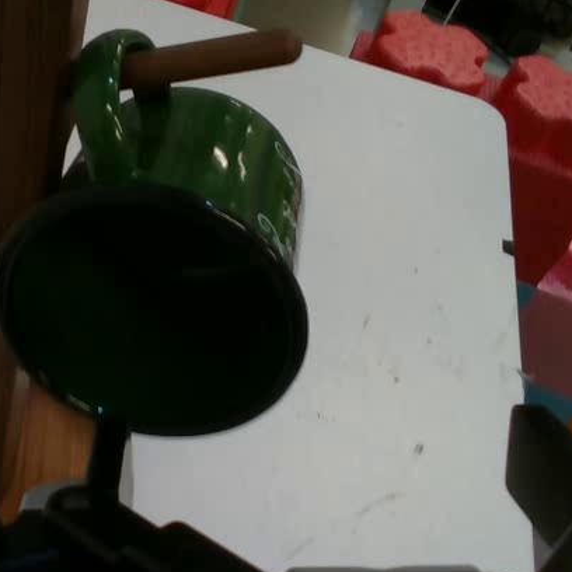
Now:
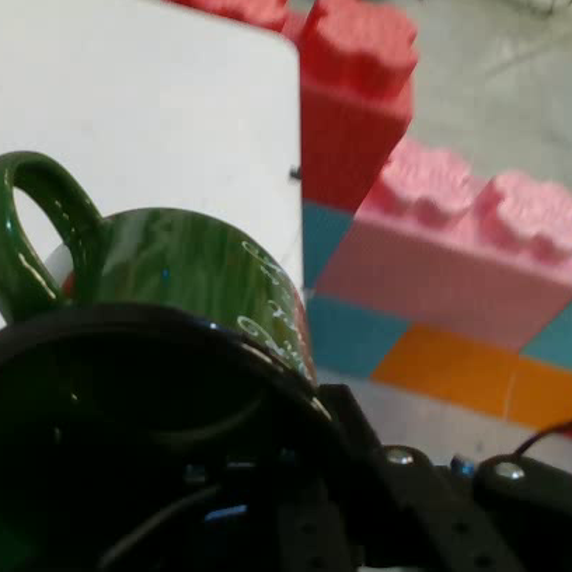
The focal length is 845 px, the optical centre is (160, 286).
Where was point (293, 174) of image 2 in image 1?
[506, 250]
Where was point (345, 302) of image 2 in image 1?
hidden
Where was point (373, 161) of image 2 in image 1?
[565, 233]
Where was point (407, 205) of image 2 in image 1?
out of view
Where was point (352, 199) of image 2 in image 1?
[536, 269]
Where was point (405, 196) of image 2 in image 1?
out of view
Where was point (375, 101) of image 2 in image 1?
out of view
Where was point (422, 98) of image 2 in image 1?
out of view
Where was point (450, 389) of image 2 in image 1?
out of view
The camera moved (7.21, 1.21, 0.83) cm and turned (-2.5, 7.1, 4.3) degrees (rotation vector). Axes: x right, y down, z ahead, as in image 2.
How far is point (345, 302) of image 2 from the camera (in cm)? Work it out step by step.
Same point in image 1: hidden, so can't triangulate
Estimated depth ≈ 117.6 cm
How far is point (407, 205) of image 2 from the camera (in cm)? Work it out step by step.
Same point in image 1: out of view, so can't triangulate
Estimated depth ≈ 103.5 cm
